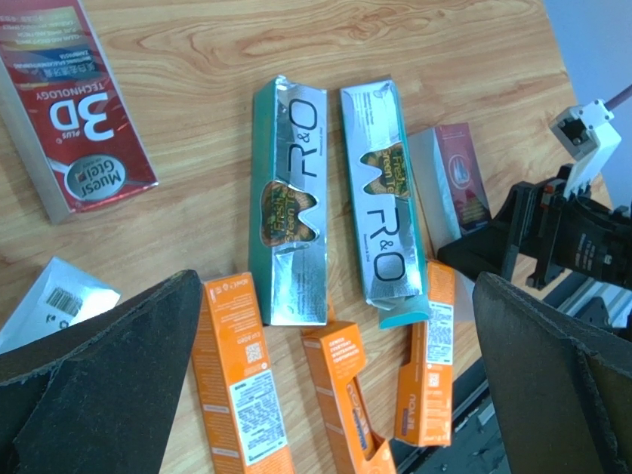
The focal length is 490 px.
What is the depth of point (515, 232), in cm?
40.1
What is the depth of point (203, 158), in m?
0.368
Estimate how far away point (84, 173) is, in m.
0.280
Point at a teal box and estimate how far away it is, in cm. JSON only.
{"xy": [380, 169], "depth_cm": 42.1}
